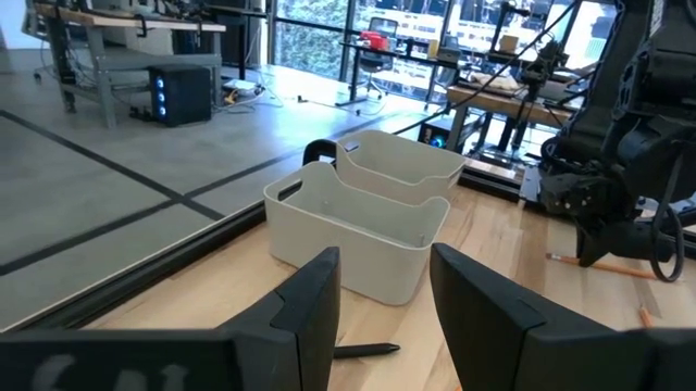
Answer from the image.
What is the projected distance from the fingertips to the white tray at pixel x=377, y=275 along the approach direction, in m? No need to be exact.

around 0.21 metres

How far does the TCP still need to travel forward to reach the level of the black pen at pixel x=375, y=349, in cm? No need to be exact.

around 15 centimetres

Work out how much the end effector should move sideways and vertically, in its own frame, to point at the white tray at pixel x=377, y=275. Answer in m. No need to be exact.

right by 0.02 metres and down by 0.14 metres

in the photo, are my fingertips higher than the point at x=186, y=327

yes

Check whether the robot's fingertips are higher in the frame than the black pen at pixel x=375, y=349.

yes

